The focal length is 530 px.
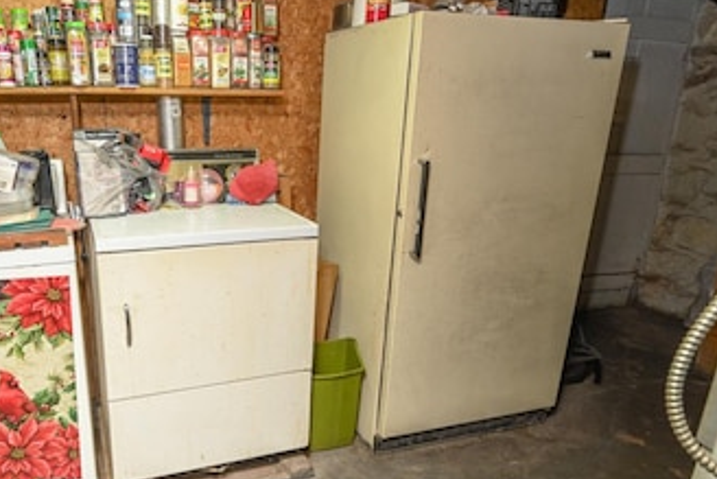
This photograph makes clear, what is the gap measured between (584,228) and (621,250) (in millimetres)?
1966

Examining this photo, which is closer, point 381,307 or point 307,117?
point 381,307

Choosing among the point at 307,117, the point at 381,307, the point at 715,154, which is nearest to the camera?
the point at 381,307

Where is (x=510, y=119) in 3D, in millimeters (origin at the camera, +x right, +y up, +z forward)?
(515, 430, 2113)

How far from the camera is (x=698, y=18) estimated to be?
3946 millimetres

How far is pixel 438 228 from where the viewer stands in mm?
2091

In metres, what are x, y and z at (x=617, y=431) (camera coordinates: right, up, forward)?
(1.13, -0.89, 2.66)

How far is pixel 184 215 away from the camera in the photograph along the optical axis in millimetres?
1958

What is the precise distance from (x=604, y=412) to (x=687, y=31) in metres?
2.60

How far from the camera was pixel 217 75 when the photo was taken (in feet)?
6.97

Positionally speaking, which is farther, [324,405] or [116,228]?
[324,405]

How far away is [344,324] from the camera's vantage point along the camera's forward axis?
2387mm

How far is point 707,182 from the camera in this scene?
3.96 metres

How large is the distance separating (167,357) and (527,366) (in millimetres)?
1590

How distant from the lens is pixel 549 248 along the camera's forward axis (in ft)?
7.80

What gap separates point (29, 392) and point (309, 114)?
1726 mm

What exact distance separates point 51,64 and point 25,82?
12 centimetres

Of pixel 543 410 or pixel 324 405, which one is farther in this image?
pixel 543 410

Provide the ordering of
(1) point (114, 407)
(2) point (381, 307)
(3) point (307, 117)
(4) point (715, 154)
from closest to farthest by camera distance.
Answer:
(1) point (114, 407), (2) point (381, 307), (3) point (307, 117), (4) point (715, 154)

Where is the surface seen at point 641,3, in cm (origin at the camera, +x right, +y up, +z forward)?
(168, 146, 383)

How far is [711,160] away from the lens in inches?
155

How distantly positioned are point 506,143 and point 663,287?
8.72 feet

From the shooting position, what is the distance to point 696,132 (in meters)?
3.99
